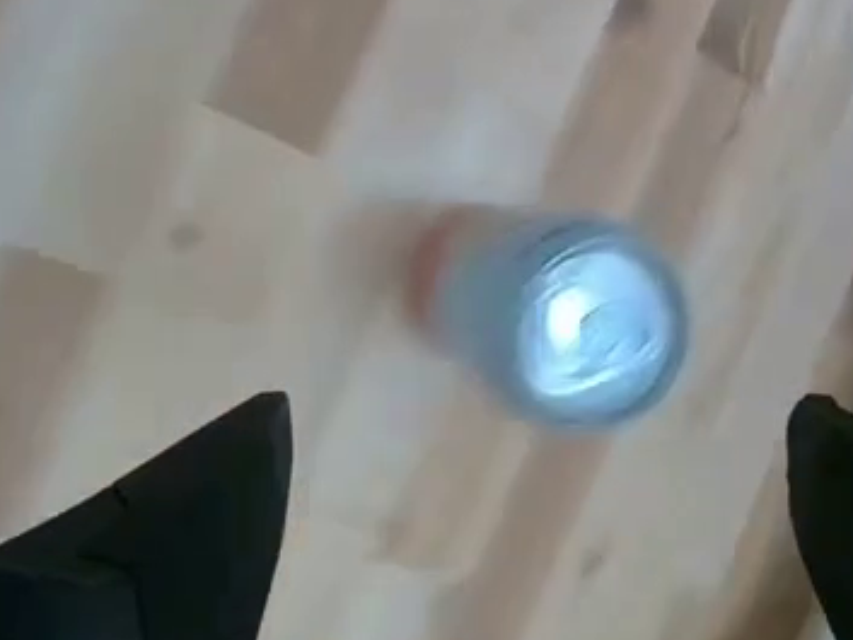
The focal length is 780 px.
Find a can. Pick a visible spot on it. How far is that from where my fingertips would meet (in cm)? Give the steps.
Where the fingertips would meet: pixel (548, 430), depth ≈ 10.9 cm
Can: pixel (547, 298), depth ≈ 21.2 cm
Ahead = object depth - fingertip depth = 21.2 - 10.9 = 10.3 cm
Right of the fingertips ≈ 1.0 cm
Down from the fingertips ≈ -1.8 cm
Total distance = √(ahead² + right² + down²) = √(10.3² + 1.0² + (-1.8)²) = 10.5 cm
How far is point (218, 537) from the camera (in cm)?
7.7
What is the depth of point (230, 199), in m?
0.295
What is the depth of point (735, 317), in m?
0.371
